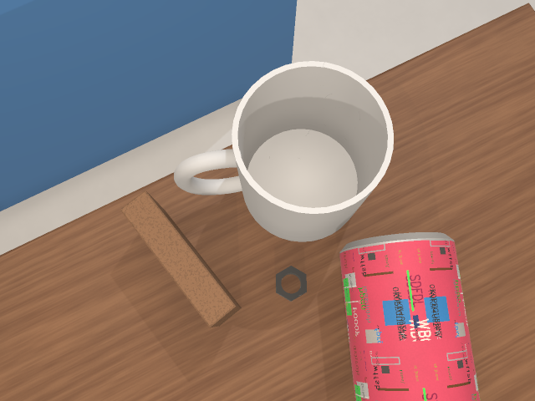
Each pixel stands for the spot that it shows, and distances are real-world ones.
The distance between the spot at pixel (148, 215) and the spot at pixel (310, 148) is 12.2 cm.
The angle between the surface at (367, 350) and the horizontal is 55 degrees.
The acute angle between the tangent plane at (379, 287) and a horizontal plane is 33 degrees.
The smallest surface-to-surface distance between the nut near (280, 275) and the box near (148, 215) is 2.4 cm.
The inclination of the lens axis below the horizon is 77 degrees.
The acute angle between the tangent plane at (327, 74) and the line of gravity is 0 degrees.
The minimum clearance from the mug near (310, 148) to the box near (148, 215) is 1.6 cm.
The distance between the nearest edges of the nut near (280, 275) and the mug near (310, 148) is 1.7 cm.
